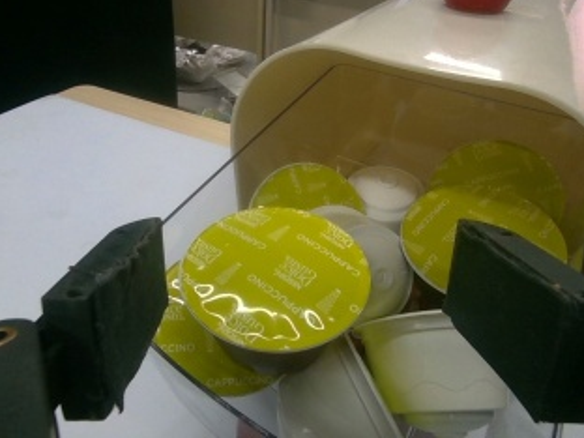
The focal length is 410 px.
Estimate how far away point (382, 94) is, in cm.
27.5
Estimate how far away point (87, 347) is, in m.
0.065
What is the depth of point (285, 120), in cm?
18.4
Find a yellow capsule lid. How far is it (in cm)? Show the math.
Pixel: (276, 276)
Endpoints: (275, 208), (275, 352)
Size in the image = 352 − 208 = 144 px
True size ≈ 4.0 cm
Depth = focal length × true size ÷ size in the image = 410 × 4.0 ÷ 144 = 11.4 cm
